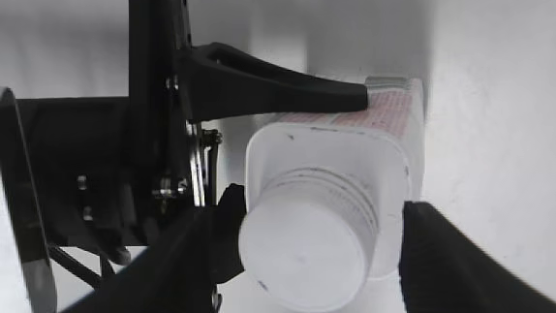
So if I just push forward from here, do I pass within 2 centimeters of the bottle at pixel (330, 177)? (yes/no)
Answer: Yes.
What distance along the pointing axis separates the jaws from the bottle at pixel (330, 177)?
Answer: Approximately 26 millimeters.
